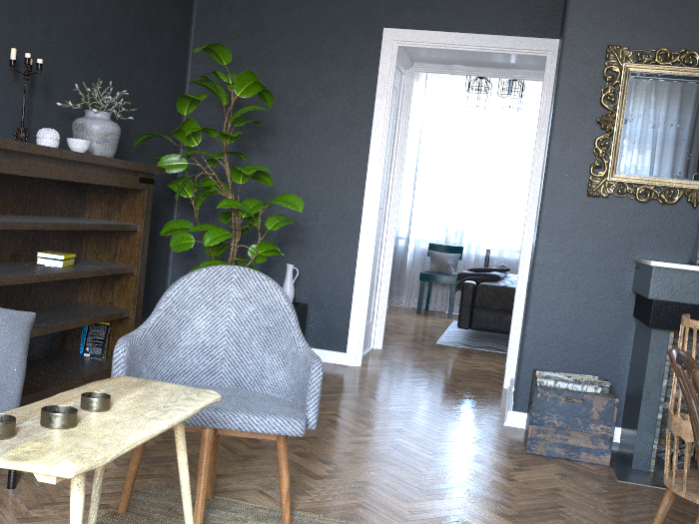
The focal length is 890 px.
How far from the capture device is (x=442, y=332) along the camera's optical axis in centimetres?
849

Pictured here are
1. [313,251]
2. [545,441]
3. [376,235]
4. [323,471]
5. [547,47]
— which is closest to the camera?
[323,471]

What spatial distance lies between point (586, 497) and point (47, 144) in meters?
2.84

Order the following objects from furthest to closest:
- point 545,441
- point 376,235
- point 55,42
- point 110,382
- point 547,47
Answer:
point 376,235, point 547,47, point 55,42, point 545,441, point 110,382

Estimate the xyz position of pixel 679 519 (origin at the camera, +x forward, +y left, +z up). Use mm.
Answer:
(3432, -1276, -997)

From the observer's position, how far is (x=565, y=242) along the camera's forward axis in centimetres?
468

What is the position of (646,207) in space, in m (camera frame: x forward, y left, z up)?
(4.60, -1.52, 0.28)

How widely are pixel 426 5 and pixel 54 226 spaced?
3095mm

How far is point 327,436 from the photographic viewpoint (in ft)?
13.3

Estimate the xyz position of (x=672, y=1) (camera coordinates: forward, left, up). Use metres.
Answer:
(4.55, -1.62, 1.31)

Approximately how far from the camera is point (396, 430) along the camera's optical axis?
14.2ft

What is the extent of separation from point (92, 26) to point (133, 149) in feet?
2.93

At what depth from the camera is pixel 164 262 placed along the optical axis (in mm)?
6223

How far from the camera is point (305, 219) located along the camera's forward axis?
611 cm

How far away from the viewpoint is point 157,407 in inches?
78.2

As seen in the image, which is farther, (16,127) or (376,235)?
(376,235)

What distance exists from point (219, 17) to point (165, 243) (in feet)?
5.29

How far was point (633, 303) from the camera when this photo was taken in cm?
462

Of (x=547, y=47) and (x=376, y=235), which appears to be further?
(x=376, y=235)

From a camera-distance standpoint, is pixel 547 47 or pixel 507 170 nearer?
pixel 547 47

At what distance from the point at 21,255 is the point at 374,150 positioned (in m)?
2.53

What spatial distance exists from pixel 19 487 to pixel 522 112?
836 centimetres

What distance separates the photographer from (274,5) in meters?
6.11
